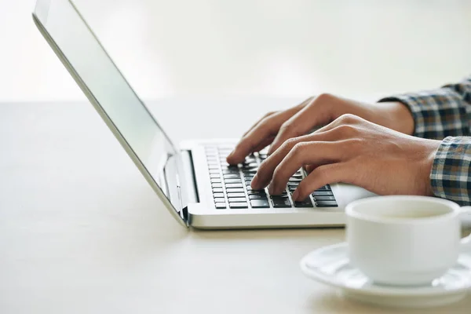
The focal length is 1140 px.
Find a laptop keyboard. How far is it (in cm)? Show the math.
Pixel: (242, 191)
Endpoints: (208, 169), (337, 206)
Size in pixels = sqrt((337 - 208)**2 + (206 - 169)**2) = 134 px
True size ~ 14.0 cm
Depth = focal length * true size / size in pixels = 1140 * 14.0 / 134 = 119.1 cm
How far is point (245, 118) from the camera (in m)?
1.59
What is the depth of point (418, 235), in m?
0.89
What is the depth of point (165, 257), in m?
1.03
